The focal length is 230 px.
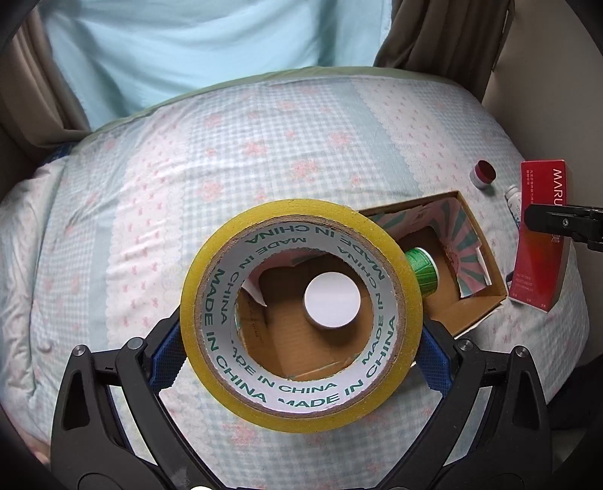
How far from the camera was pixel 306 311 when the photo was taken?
0.862 ft

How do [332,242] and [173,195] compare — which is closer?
[332,242]

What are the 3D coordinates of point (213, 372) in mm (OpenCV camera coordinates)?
(-36, 56, 75)

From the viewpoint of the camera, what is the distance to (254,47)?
0.641 meters

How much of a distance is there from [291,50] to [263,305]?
884 mm

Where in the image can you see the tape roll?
(300, 308)

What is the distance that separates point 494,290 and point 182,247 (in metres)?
0.470

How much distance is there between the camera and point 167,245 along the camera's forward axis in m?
0.344

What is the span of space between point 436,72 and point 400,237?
79.6 centimetres

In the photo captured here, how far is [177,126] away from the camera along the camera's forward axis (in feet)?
1.570

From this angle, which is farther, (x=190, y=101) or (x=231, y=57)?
(x=231, y=57)

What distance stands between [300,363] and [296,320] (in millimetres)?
59

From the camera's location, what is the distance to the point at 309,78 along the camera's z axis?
543 millimetres

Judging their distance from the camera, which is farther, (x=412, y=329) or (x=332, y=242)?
(x=332, y=242)

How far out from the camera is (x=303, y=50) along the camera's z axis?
2.315 feet

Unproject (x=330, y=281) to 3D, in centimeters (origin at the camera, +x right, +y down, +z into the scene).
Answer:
(3.4, 6.1, 27.7)

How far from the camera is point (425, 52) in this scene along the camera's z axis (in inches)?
21.57

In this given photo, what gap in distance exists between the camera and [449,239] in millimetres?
312
